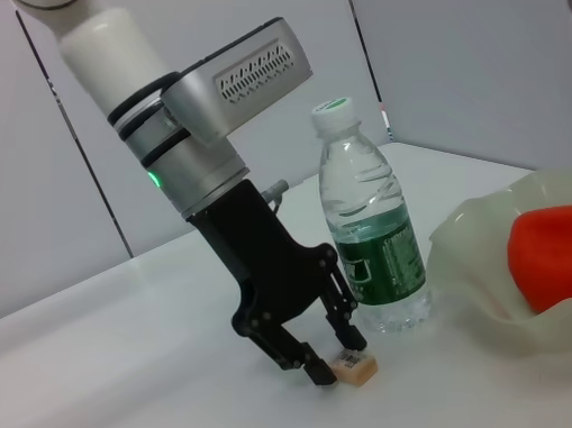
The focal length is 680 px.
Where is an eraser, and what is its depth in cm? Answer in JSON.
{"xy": [353, 367], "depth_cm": 47.0}
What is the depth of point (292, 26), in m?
0.912
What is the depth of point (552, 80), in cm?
63.9
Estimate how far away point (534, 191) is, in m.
0.554
